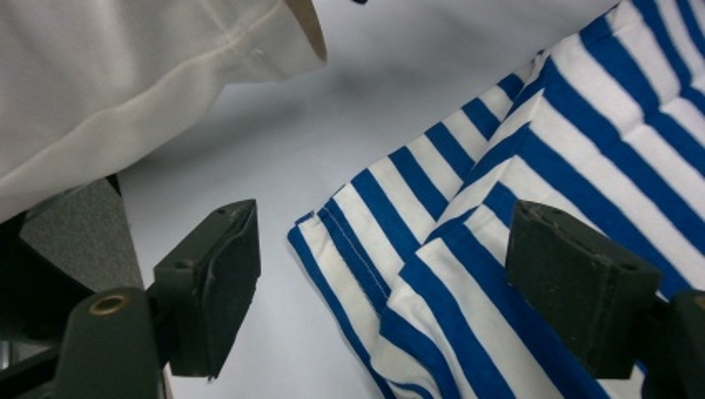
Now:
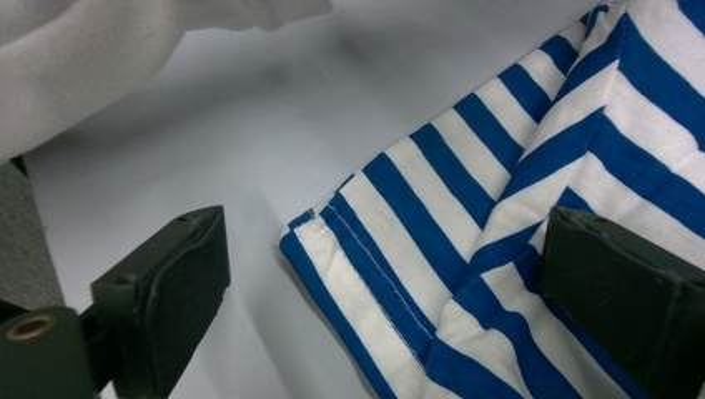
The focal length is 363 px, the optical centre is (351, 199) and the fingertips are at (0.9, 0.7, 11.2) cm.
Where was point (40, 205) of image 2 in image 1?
[127, 208]
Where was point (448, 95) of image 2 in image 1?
[422, 124]
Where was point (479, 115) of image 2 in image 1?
[444, 138]
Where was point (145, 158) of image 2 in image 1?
[199, 175]
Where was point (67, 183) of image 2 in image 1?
[146, 193]
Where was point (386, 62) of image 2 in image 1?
[376, 99]
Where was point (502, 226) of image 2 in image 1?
[447, 216]
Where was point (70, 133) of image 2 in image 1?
[151, 157]
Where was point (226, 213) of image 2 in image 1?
[258, 207]
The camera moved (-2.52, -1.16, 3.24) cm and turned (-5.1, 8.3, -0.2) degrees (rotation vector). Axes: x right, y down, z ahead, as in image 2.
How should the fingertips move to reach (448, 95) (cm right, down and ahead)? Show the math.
In image 1: (422, 124)
Lens distortion: small
Corrected for the turn = (422, 124) rotated by (5.1, -8.3, 0.2) degrees = (370, 91)
Disparity in x = 370 - 448 = -78 px
Pixels from centre = 370 - 351 = 19 px
Depth = (focal length * move right - pixels from centre * move ahead) / disparity = (363 * (-2.52) - 19 * 3.24) / (-78) = (-914.76 - 61.56) / (-78) = -976.32 / (-78) = 12.5 cm
Right of the camera = (x - centre x) * depth / focal length = (448 - 351) * 12.5 / 363 = 3.3 cm
Down from the camera = (y - centre y) * depth / focal length = (95 - 199) * 12.5 / 363 = -3.6 cm
Offset = (right, down, depth) - fingertips = (3.3, -3.6, 12.5) - (0.9, 0.7, 11.2) = (2.4, -4.3, 1.3) cm
Between the fingers? no
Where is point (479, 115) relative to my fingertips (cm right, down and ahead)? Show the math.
In image 1: (444, 138)
Lens distortion: small
Corrected for the turn = (444, 138) rotated by (5.1, -8.3, 0.2) degrees = (391, 106)
Disparity in x = 391 - 479 = -88 px
Pixels from centre = 391 - 351 = 40 px
Depth = (focal length * move right - pixels from centre * move ahead) / disparity = (363 * (-2.52) - 40 * 3.24) / (-88) = (-914.76 - 129.6) / (-88) = -1044.36 / (-88) = 11.9 cm
Right of the camera = (x - centre x) * depth / focal length = (479 - 351) * 11.9 / 363 = 4.2 cm
Down from the camera = (y - centre y) * depth / focal length = (115 - 199) * 11.9 / 363 = -2.8 cm
Offset = (right, down, depth) - fingertips = (4.2, -2.8, 11.9) - (0.9, 0.7, 11.2) = (3.3, -3.5, 0.7) cm
Between the fingers? no
